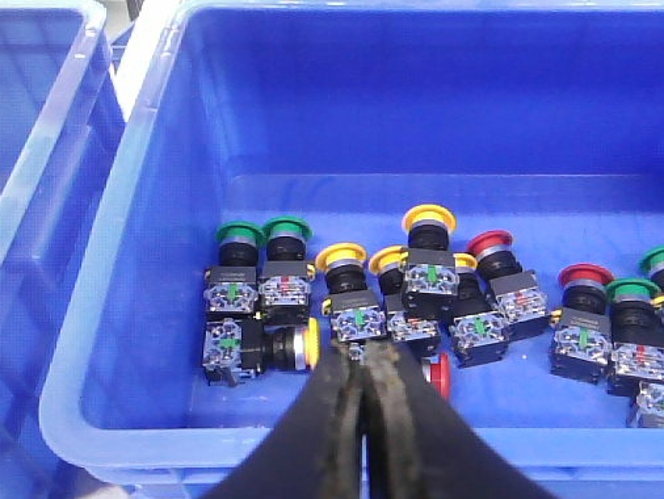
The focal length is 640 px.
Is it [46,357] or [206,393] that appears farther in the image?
[206,393]

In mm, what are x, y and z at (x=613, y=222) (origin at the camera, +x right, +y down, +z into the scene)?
(230, -22, 518)

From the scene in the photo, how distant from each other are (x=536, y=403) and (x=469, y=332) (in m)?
0.063

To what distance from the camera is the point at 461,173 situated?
0.553 metres

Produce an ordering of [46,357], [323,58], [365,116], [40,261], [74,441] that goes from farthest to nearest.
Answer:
1. [365,116]
2. [323,58]
3. [46,357]
4. [40,261]
5. [74,441]

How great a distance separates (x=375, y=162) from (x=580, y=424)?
0.261m

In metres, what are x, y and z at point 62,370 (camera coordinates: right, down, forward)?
(-0.109, 0.049, 0.268)

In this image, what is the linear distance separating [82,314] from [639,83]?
41.7 cm

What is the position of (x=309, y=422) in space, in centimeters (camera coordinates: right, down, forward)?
(-0.3, 2.3, 8.8)

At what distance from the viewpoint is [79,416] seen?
0.256 meters

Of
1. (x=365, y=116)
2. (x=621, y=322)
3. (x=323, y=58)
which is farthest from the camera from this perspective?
(x=365, y=116)

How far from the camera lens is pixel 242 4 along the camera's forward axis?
441mm

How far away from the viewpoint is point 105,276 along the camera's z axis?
29.9 cm

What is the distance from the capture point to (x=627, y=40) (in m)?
0.447

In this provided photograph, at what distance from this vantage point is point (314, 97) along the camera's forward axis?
0.494 m

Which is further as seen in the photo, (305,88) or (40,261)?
(305,88)

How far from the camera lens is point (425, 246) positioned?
1.444 ft

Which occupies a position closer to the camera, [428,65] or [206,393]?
[206,393]

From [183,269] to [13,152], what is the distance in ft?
0.760

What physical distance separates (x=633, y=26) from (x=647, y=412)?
0.260 m

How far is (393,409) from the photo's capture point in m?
0.091

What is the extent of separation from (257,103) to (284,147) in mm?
49

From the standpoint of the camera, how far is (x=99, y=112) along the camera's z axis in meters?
0.422
